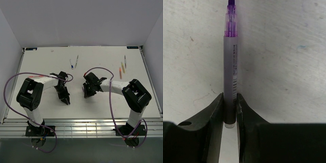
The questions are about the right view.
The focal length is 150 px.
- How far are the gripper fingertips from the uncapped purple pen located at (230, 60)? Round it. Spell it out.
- Five centimetres
